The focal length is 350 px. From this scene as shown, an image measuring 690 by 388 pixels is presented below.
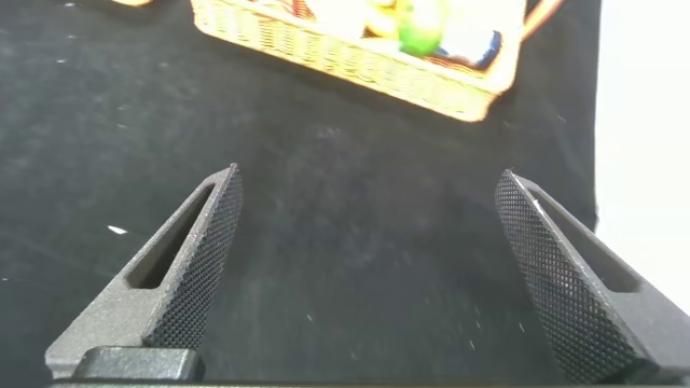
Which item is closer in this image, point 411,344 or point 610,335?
point 610,335

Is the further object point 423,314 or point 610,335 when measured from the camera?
point 423,314

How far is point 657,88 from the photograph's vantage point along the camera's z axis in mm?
479

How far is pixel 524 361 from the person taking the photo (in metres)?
0.33

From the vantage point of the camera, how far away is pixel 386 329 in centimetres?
33.5

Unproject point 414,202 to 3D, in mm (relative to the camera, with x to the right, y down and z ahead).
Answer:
(79, 5, 387)

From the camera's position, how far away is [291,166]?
39.2cm

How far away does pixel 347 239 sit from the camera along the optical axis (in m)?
0.37

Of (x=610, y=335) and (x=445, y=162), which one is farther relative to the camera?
(x=445, y=162)

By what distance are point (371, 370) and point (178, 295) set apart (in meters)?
0.28

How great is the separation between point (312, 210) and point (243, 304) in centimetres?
11.5

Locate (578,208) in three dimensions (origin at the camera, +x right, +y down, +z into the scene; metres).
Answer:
(0.275, 0.013, 0.406)

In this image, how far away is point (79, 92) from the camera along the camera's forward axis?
15.81 inches

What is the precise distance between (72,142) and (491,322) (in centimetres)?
48.0

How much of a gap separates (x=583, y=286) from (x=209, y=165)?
37.0cm

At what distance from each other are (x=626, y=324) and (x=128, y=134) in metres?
0.45

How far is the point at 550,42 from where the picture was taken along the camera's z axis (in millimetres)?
515

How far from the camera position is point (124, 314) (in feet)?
0.24

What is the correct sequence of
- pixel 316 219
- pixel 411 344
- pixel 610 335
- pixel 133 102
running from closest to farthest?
1. pixel 610 335
2. pixel 411 344
3. pixel 316 219
4. pixel 133 102

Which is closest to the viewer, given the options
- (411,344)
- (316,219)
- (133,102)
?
(411,344)

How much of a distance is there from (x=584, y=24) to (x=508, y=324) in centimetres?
49.2

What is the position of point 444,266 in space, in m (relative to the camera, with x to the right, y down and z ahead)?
(0.105, 0.072, 0.362)

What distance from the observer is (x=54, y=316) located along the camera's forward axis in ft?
1.03
